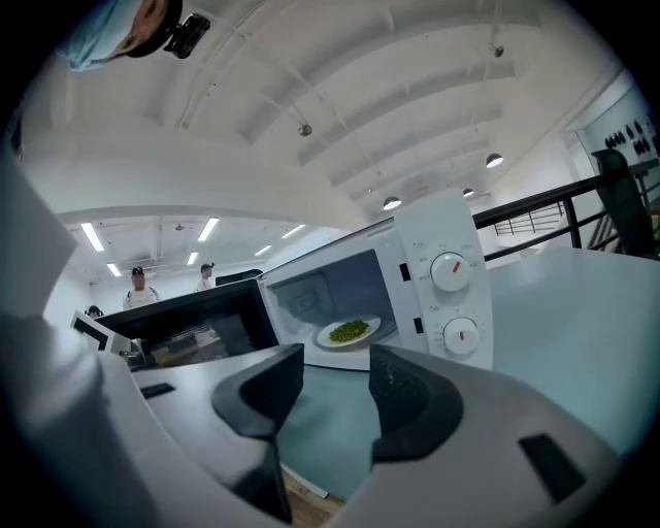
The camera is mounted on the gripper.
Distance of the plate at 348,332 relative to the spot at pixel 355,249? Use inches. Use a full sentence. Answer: A string stretched from the spot at pixel 355,249 to the plate at 348,332 would measure 8.5in.
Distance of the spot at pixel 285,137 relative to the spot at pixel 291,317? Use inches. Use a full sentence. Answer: A string stretched from the spot at pixel 291,317 to the spot at pixel 285,137 would measure 125.5in.
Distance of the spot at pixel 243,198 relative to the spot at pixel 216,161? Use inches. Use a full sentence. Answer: A string stretched from the spot at pixel 216,161 to the spot at pixel 243,198 would measure 27.1in.
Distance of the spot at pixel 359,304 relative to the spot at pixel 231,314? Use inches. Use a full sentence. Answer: A string stretched from the spot at pixel 231,314 to the spot at pixel 359,304 would measure 15.4in.
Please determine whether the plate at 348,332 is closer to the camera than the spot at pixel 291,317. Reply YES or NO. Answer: YES.
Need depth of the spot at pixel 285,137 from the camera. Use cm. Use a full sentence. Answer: The camera sees the spot at pixel 285,137 at a depth of 228.3cm.
